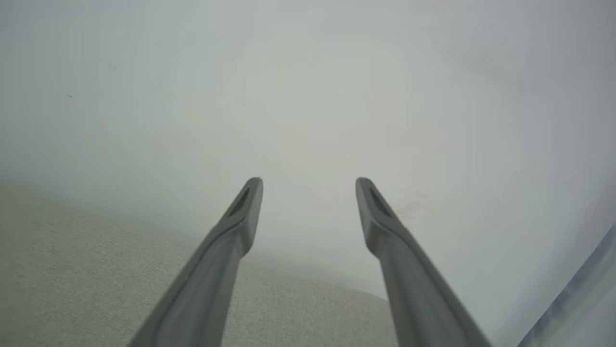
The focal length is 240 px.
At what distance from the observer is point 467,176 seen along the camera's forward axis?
0.532 m

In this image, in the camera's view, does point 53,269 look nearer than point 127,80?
Yes

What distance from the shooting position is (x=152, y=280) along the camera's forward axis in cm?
32.2

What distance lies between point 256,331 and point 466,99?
0.572 meters

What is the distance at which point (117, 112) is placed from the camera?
1.753ft

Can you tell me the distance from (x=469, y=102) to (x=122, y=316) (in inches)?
26.86

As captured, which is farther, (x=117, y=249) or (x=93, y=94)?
(x=93, y=94)

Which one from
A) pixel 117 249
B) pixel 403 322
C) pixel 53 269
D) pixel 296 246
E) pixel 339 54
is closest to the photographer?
pixel 403 322

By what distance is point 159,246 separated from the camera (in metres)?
0.398

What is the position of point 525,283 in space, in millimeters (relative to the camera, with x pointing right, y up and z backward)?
(579, -298, -593)

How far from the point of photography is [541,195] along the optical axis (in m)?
0.531

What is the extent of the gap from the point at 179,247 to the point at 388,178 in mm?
449

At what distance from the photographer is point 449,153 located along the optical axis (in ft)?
1.712

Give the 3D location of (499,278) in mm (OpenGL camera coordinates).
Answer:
(505, -282, -594)

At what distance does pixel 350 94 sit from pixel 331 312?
1.353 feet

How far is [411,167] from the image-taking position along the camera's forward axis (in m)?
0.535

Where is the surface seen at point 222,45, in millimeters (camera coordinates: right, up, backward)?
(-176, 262, -490)

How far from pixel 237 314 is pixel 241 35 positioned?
50.4cm

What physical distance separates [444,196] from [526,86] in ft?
0.937

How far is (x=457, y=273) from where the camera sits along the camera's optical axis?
59.8 cm

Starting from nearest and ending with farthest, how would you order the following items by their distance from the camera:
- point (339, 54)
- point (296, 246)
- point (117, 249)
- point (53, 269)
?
1. point (53, 269)
2. point (117, 249)
3. point (339, 54)
4. point (296, 246)

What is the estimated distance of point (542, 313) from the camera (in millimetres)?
611

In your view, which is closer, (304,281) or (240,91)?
(304,281)
